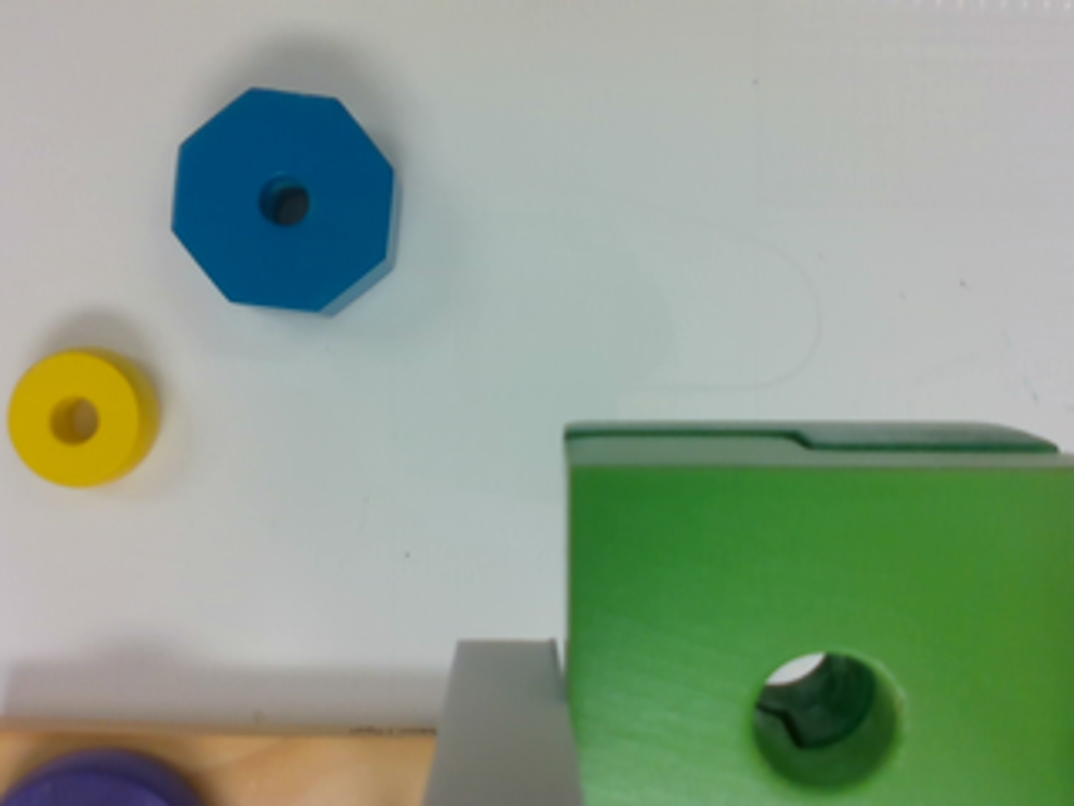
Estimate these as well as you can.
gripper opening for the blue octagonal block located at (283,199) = 72 mm
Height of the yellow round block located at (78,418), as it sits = 18 mm
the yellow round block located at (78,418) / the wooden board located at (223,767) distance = 130 mm
